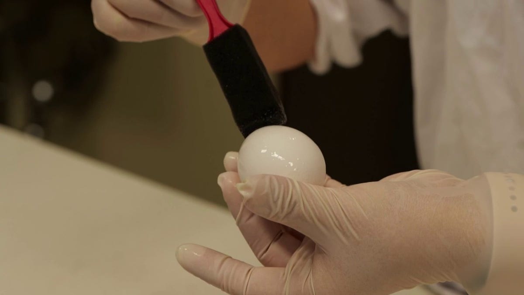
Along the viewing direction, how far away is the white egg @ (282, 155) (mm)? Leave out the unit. 455
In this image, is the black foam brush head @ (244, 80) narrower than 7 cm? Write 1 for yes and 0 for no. 1
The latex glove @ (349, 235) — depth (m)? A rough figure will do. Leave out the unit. 0.43
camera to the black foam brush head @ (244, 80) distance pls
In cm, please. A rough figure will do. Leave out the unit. 48
